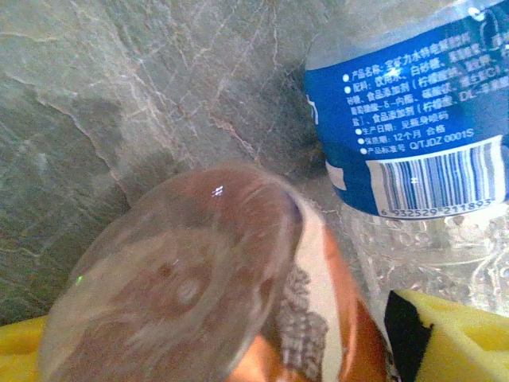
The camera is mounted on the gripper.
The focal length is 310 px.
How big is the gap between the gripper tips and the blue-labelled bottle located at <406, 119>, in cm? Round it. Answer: About 7cm.
